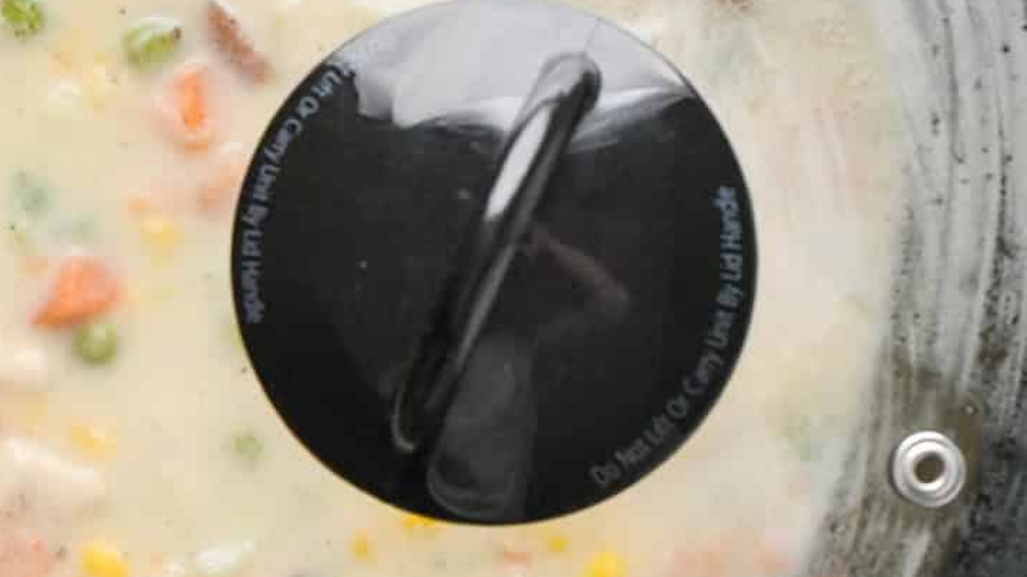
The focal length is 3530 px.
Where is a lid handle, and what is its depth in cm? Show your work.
Position in the image: (492, 247)
Edge pixels: (403, 452), (578, 51)
Span in the image = sqrt((578 - 403)**2 + (452 - 51)**2) = 438 px
Real span ~ 6.0 cm
Depth = focal length * real span / span in the image = 3530 * 6.0 / 438 = 48.4 cm
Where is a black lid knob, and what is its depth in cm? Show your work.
Position in the image: (494, 260)
Edge pixels: (366, 491), (622, 34)
Span in the image = sqrt((622 - 366)**2 + (491 - 34)**2) = 524 px
Real span ~ 7.4 cm
Depth = focal length * real span / span in the image = 3530 * 7.4 / 524 = 49.9 cm
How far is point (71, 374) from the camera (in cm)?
52.6
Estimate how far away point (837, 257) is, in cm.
52.1
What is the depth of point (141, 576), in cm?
53.0
